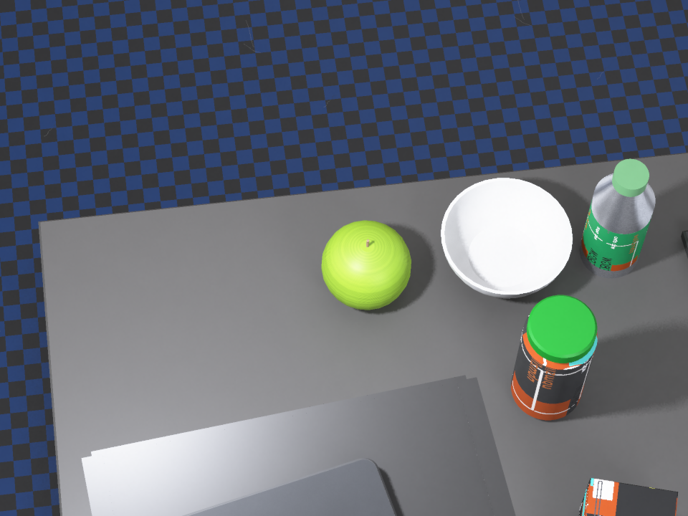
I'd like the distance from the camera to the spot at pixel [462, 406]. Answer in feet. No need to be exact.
Looks like 5 feet.

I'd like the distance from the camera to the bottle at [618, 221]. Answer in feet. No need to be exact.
Looks like 6 feet.

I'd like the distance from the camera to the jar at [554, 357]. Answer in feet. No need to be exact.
Looks like 6 feet.

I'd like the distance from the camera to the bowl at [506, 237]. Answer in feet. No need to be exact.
Looks like 6 feet.

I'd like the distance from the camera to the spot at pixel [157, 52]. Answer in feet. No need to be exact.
Looks like 10 feet.

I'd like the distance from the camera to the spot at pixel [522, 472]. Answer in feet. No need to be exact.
Looks like 6 feet.

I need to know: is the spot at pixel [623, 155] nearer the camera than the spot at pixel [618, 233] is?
No.

